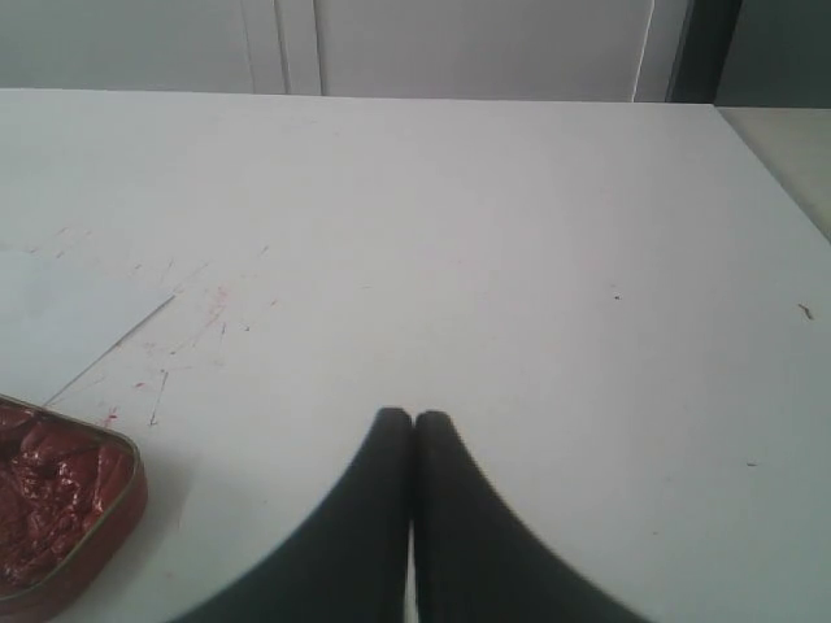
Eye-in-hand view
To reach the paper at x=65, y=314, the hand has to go left.
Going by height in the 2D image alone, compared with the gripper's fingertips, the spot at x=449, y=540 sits lower.
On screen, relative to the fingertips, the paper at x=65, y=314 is higher.
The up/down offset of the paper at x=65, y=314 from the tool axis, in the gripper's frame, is 9 centimeters down.
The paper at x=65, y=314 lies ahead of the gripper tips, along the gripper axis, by 28 centimeters.
